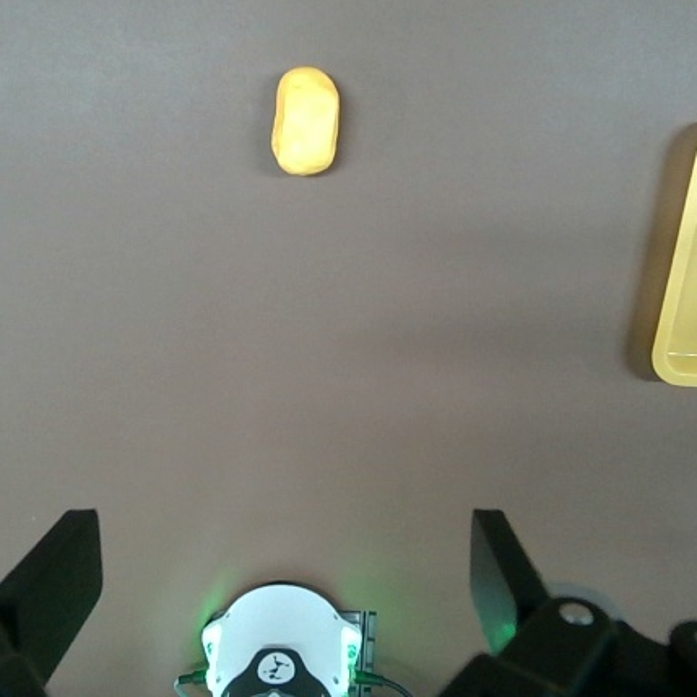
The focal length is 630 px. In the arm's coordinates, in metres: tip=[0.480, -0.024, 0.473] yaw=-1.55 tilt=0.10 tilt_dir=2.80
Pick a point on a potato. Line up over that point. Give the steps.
Potato: pixel (307, 121)
Where the gripper would land: (333, 290)
Offset right in the picture ≈ -0.018 m
Offset up in the picture ≈ 0.155 m
Picture right, in the arm's axes = (cos(yaw), sin(yaw)) = (cos(-1.55), sin(-1.55)) = (0.021, -1.000)
Picture up, in the arm's axes = (-sin(yaw), cos(yaw)) = (1.000, 0.021)
Move = offset right × picture right + offset up × picture up = -0.018 × (0.021, -1.000) + 0.155 × (1.000, 0.021) = (0.155, 0.021) m
Goal = tip + move = (0.480, -0.024) + (0.155, 0.021) = (0.635, -0.003) m
Length of the move = √(0.155² + 0.021²) = 0.156 m
Already lined up (within 0.02 m)? 0.156 ≥ 0.02, so no
